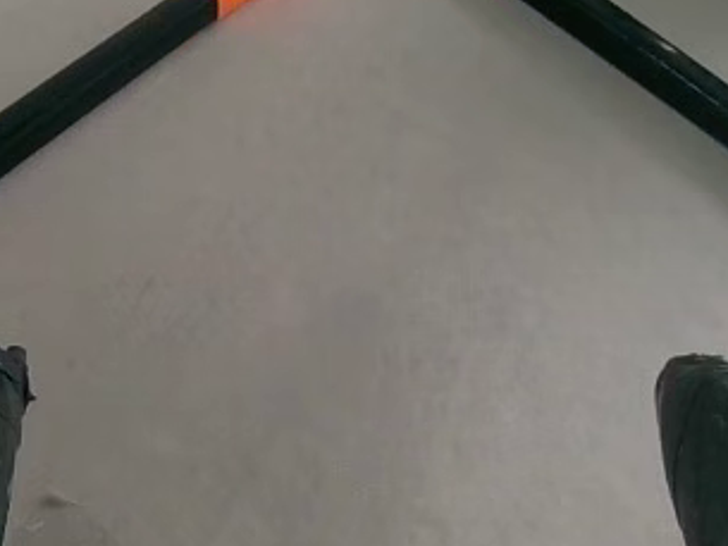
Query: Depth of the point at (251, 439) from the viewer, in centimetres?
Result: About 17 centimetres.
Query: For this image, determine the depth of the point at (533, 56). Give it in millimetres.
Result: Looks like 240 millimetres.
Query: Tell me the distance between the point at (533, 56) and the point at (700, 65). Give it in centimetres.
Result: Close to 4 centimetres.
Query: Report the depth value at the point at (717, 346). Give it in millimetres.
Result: 196 millimetres, roughly.
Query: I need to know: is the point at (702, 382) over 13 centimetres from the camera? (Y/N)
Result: N
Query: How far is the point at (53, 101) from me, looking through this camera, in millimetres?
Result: The point at (53, 101) sits about 201 millimetres away.
